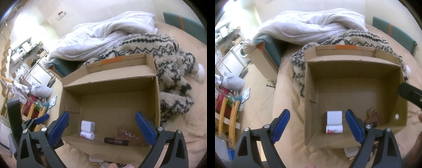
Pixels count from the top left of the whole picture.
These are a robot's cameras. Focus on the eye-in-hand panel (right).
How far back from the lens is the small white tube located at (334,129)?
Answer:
198 mm.
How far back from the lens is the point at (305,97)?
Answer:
154 mm.
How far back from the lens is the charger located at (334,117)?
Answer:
207 mm.
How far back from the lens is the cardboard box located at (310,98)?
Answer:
191 mm.
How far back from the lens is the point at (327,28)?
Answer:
438 mm.
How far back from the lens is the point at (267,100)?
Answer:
888 mm.
